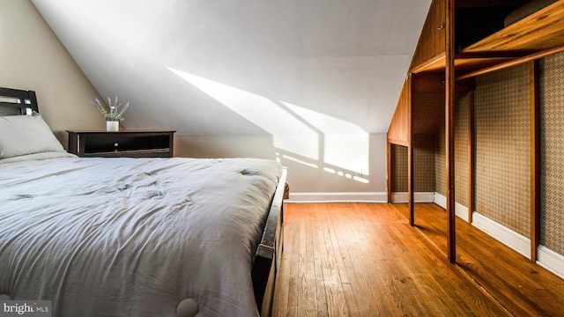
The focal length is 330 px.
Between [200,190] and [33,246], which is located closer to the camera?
[33,246]

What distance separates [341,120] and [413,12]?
143cm

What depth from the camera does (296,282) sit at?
78.9 inches

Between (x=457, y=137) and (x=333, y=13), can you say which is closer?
(x=333, y=13)

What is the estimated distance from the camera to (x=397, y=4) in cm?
251

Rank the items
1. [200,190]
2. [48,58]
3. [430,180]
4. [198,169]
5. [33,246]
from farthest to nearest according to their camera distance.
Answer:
[430,180], [48,58], [198,169], [200,190], [33,246]

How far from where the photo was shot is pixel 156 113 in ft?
12.7

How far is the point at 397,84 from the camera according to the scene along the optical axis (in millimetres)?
3258

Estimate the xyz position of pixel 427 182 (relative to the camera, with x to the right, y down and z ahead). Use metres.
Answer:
(1.74, 0.29, 3.91)

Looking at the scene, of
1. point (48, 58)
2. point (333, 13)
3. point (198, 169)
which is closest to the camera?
point (198, 169)

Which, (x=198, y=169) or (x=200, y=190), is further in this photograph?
(x=198, y=169)

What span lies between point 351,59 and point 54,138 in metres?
2.57

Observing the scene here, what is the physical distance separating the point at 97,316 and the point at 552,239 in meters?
2.51

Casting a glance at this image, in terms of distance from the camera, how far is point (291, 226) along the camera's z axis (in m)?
3.05

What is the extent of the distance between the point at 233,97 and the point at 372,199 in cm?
203

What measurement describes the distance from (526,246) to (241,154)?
292cm

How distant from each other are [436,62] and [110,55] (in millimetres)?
3013

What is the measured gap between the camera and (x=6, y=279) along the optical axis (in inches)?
32.2

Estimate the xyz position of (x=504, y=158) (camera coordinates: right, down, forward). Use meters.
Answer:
(1.75, 0.00, 2.57)

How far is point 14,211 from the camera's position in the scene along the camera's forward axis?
102 cm

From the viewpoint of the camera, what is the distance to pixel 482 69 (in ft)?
8.32

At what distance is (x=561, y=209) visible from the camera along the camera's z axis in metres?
2.00

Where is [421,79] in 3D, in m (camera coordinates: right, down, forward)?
(1.31, -0.74, 3.07)
